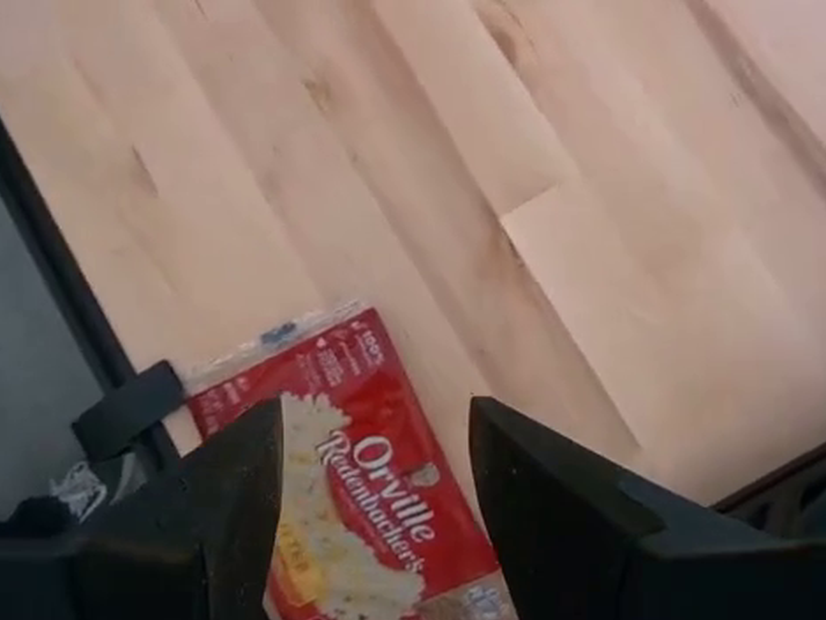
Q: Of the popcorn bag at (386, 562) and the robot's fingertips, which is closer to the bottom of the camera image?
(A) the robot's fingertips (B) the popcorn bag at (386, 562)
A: B
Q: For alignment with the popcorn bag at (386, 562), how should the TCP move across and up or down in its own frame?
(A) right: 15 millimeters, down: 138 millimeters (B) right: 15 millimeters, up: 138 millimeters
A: A
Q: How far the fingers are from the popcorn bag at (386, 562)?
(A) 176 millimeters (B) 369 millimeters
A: A
